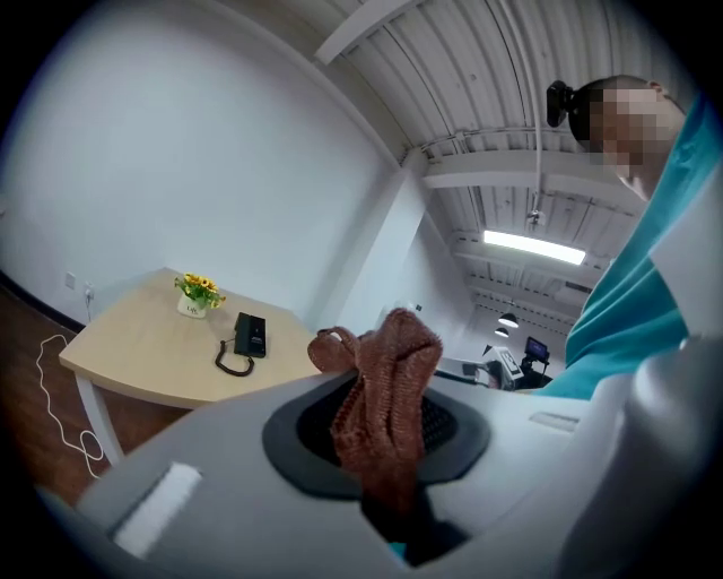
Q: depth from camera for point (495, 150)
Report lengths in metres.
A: 1.140
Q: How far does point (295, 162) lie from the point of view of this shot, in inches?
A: 41.2
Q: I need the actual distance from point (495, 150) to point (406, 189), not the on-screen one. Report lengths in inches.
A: 39.9
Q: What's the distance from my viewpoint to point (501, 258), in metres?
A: 2.508
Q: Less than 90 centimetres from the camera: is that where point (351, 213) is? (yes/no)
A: No.
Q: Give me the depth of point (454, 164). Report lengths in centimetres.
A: 142.0
